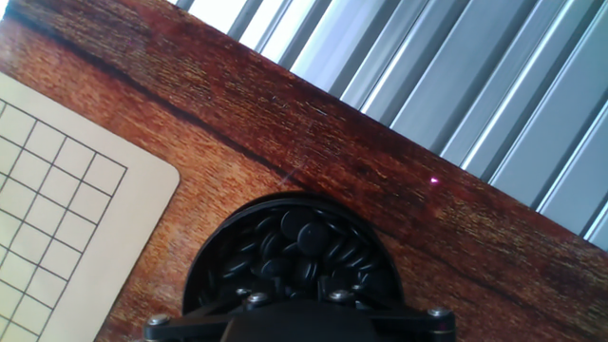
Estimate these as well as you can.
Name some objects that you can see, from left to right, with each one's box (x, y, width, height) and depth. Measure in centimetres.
1. beige grid game board: [0, 74, 179, 268], 30.0 cm
2. black round bowl: [182, 192, 222, 123], 25.6 cm

